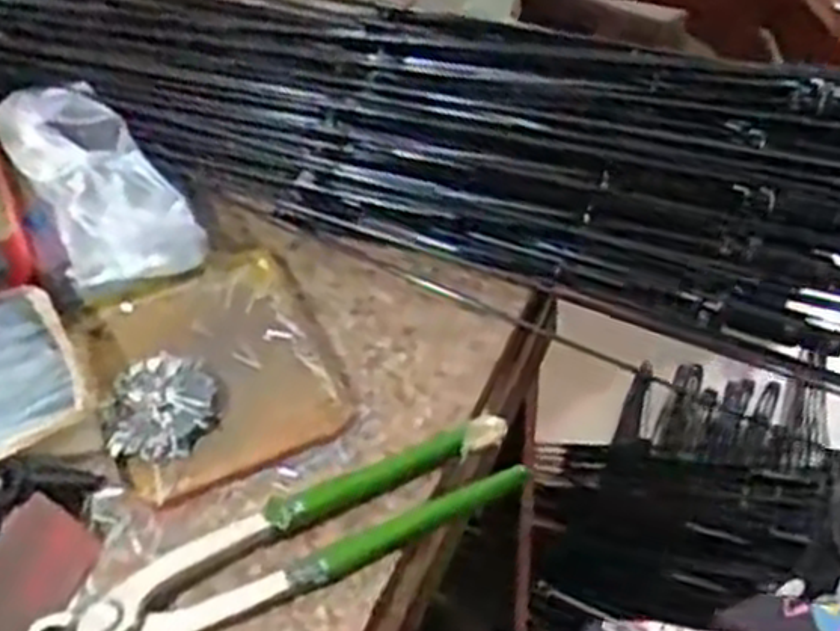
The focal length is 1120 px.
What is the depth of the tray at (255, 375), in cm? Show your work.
Edge pixels: (117, 470), (346, 374)
True size ≈ 11.4 cm
Size in pixels = √((346 − 117)² + (470 − 374)²) = 248 px
Depth = focal length × true size / size in pixels = 1120 × 11.4 / 248 = 51.5 cm
